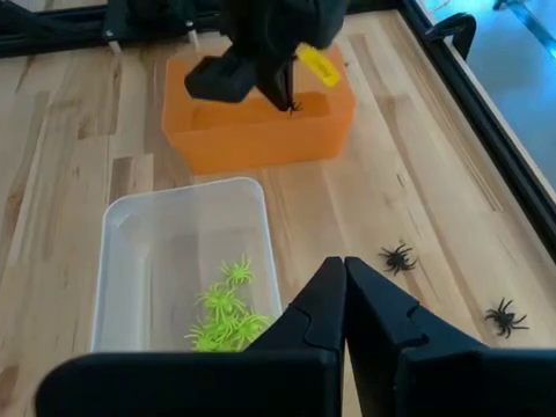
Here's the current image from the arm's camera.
| nearer the camera, the spot at pixel 116,235 or the spot at pixel 105,166 | spot at pixel 116,235 |
| the spot at pixel 110,75 camera range (inches) | 20.2 |
| the spot at pixel 400,182 depth value (inches) | 15.1 |
